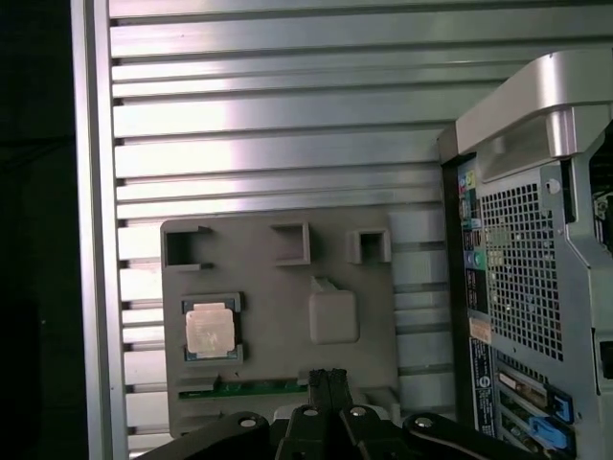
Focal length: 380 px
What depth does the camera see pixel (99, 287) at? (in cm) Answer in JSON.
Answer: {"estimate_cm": 36.4}
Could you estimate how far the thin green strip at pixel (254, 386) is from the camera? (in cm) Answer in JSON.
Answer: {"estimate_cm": 34.5}
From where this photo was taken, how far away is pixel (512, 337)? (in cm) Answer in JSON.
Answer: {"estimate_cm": 27.8}
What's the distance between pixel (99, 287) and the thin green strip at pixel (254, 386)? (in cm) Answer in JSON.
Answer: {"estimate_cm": 17.7}
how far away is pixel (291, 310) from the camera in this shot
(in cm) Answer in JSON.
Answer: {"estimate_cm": 35.9}
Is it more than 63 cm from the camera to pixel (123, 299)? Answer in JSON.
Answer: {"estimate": false}
